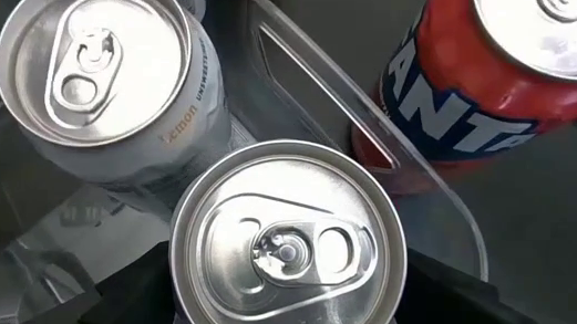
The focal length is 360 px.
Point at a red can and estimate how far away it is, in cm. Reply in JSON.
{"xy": [491, 79], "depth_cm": 10.8}
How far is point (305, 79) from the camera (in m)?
0.236
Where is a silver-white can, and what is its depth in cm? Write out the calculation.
Location: (110, 75)
Edge pixels: (50, 159), (183, 11)
Apparent span = √((183 - 50)² + (159 - 11)²) = 199 px
Real span ≈ 5.6 cm
Depth = focal length · real span / apparent span = 360 · 5.6 / 199 = 10.1 cm
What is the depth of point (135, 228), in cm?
21.7
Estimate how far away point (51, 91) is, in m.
0.097
